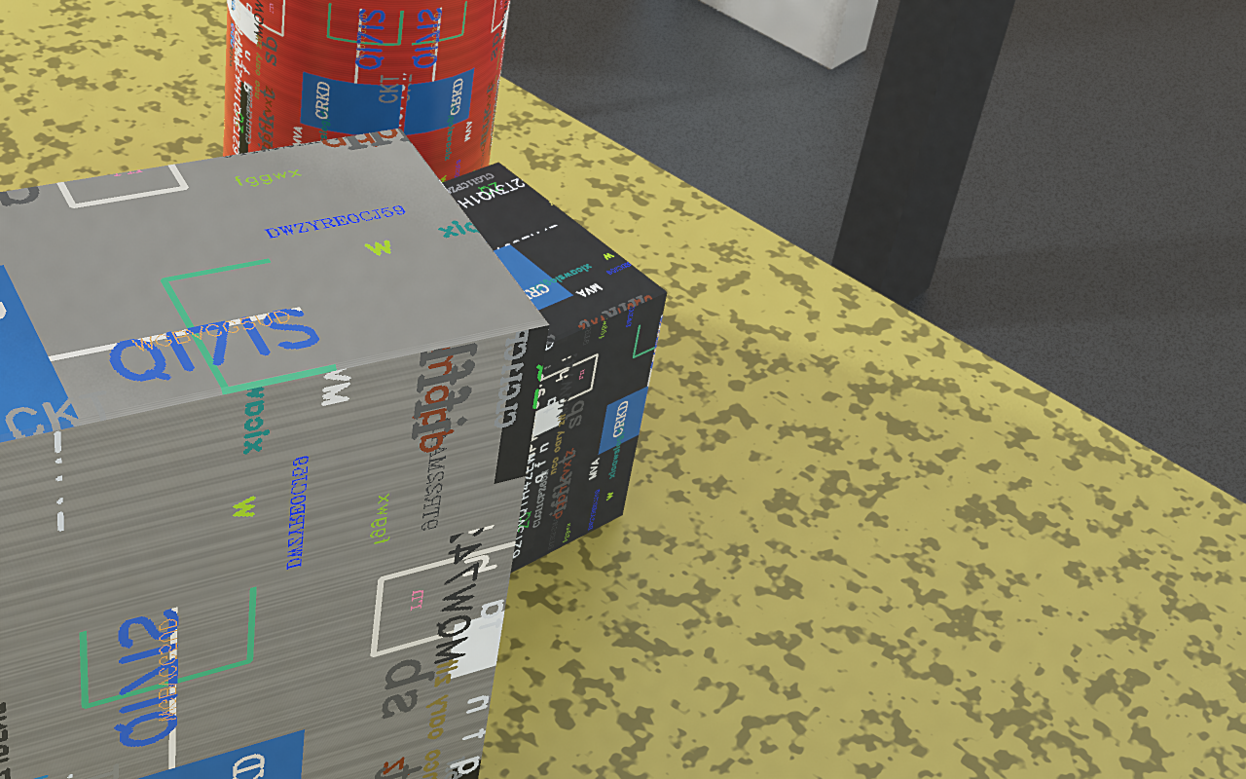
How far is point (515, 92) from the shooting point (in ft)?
2.387

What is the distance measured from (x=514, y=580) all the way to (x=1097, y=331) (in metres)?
1.826

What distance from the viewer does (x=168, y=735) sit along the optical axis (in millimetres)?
357

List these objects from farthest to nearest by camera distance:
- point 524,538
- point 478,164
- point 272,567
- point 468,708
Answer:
point 478,164
point 524,538
point 468,708
point 272,567

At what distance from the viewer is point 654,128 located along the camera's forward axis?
2.467 metres

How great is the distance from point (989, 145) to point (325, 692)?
226.6cm

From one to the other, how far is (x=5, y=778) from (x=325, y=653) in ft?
0.188

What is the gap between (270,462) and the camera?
1.074ft

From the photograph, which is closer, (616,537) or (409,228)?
(409,228)

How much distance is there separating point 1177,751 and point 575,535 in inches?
6.54

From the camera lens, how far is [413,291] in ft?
1.112

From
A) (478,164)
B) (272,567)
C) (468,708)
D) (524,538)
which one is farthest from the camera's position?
(478,164)

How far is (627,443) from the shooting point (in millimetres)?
545

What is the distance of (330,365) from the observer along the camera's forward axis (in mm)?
321

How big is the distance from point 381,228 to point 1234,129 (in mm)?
2485

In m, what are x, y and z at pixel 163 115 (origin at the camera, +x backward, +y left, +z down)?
(-0.684, 0.153, -0.091)

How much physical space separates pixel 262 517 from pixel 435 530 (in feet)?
0.114

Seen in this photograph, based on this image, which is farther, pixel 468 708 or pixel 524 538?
pixel 524 538

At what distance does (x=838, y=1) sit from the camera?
2.578 m

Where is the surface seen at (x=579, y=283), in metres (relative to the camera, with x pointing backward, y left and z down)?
(-0.512, 0.011, -0.026)

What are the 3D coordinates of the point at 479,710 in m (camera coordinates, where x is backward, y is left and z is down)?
(-0.397, 0.028, 0.062)

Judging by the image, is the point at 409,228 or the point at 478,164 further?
the point at 478,164

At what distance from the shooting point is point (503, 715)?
50.4 cm
